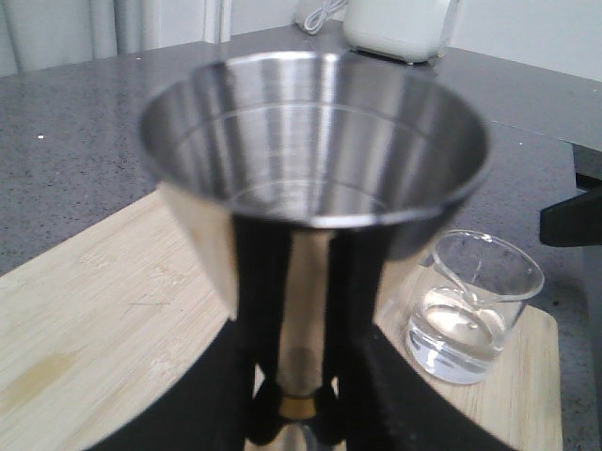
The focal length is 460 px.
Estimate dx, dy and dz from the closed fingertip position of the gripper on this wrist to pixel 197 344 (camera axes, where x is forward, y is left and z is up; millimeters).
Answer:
(108, 50, -33)

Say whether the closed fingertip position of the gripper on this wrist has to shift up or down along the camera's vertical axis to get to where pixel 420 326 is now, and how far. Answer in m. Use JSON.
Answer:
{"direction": "down", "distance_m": 0.031}

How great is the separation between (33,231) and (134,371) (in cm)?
15.4

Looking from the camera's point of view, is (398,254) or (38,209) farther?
(38,209)

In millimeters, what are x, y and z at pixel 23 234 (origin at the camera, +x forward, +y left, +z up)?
(304, 180, -18)

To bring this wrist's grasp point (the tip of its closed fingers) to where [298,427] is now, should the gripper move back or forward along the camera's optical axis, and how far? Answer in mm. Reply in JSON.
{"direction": "back", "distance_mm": 23}

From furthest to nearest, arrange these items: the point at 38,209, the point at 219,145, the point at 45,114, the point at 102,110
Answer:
the point at 102,110 > the point at 45,114 > the point at 38,209 > the point at 219,145

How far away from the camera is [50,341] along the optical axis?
212mm

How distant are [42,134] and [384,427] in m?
0.451

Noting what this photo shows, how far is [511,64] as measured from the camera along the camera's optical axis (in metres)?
1.120

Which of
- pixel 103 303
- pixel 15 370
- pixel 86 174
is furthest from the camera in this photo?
pixel 86 174

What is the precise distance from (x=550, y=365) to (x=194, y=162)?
0.242 meters

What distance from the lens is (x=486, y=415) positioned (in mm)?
216

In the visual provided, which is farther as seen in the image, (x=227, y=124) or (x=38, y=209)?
(x=38, y=209)

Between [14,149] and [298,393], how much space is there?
40.5cm

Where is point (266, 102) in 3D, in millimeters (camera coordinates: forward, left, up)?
(94, 7, 21)

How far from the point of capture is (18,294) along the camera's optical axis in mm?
233

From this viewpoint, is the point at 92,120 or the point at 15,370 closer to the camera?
the point at 15,370

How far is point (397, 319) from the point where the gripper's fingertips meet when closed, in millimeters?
160

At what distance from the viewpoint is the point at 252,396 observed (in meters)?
0.101

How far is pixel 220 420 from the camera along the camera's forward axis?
0.220 feet

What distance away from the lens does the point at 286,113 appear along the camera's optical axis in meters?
0.096

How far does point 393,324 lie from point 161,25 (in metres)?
0.674

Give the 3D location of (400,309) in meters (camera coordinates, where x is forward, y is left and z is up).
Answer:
(0.271, -0.058, -0.060)

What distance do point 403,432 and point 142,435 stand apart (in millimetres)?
36

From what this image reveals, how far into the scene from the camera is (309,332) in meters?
0.069

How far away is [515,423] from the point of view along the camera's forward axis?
0.214 m
